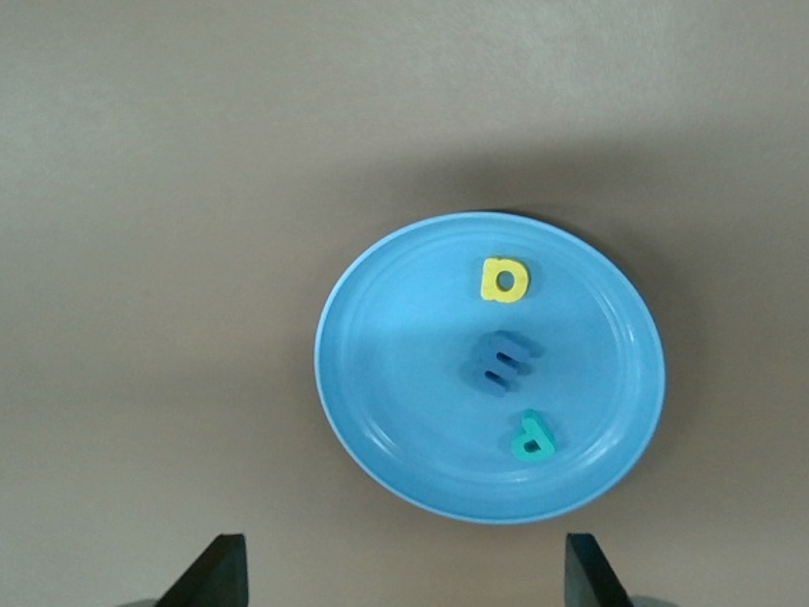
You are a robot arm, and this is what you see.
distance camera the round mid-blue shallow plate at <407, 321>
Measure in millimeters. I'd say 318 millimeters.
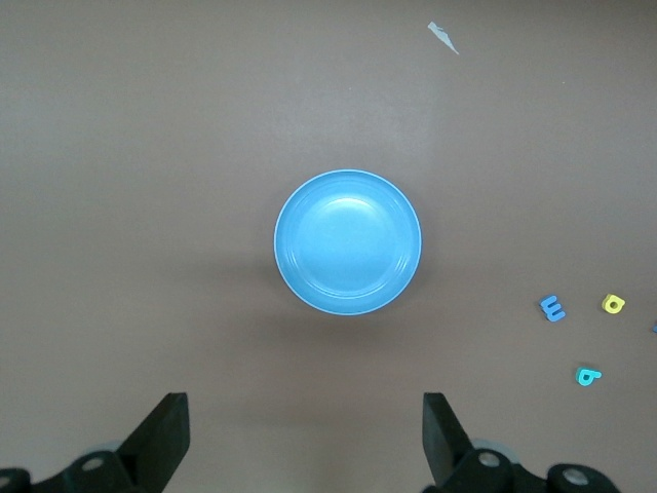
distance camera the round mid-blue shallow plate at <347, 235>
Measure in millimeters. I'd say 550 millimeters.
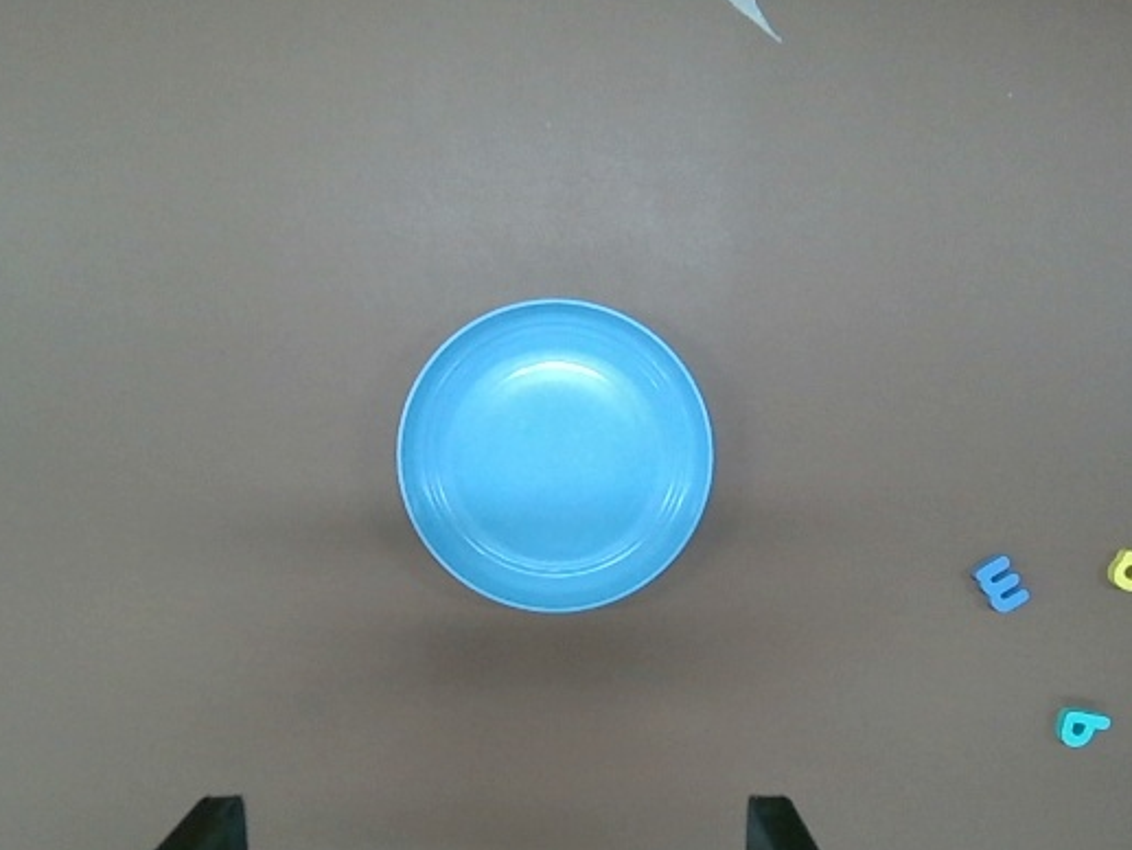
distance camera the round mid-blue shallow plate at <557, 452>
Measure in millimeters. I'd say 548 millimeters.
